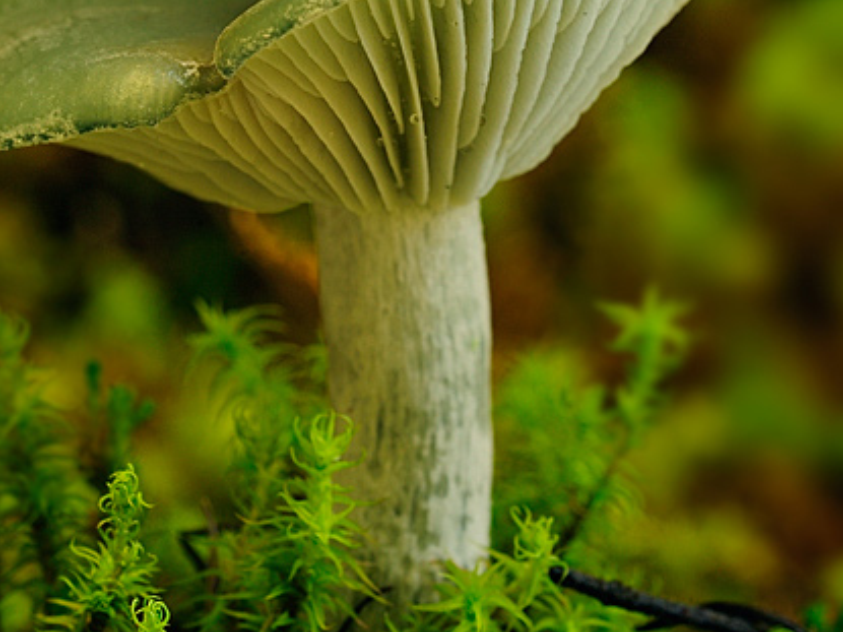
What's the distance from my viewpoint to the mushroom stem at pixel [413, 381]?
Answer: Approx. 138 millimeters.
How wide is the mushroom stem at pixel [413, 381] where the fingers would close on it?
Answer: Approx. 10 millimeters.
